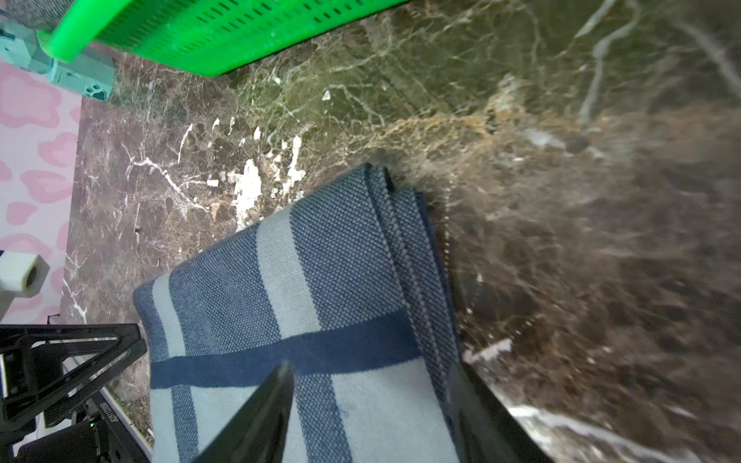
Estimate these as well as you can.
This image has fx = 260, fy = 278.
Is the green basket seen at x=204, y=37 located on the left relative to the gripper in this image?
Yes.
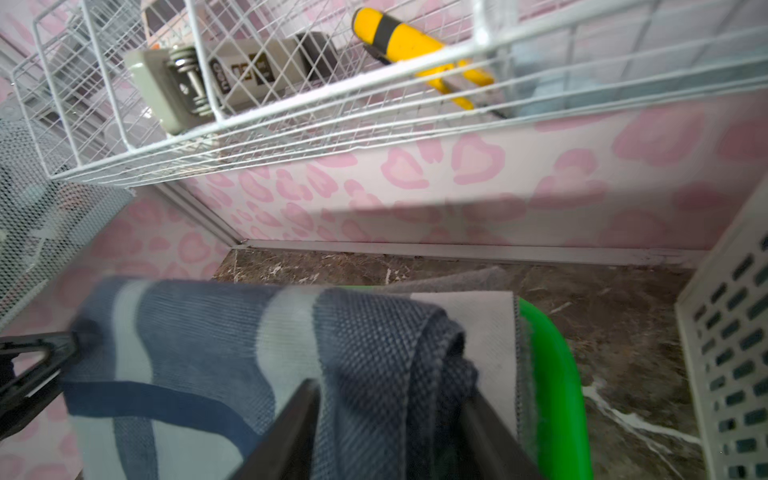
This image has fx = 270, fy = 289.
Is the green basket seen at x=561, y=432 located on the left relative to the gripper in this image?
No.
